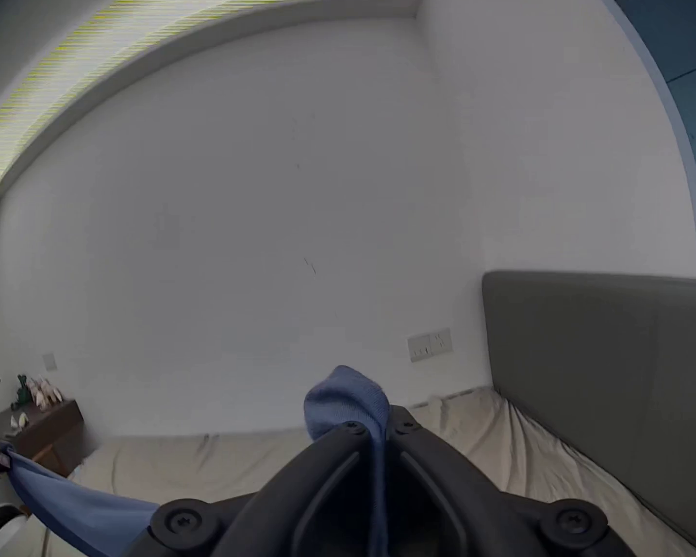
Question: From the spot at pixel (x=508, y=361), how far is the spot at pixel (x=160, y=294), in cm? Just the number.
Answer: 140.3

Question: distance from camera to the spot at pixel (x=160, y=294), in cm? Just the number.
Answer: 101.5

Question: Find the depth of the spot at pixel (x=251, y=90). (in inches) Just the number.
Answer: 38.2

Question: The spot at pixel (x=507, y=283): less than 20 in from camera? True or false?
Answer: False.

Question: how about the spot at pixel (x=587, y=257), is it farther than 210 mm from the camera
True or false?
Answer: True.

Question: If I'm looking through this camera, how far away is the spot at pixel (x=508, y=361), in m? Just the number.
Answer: 0.840

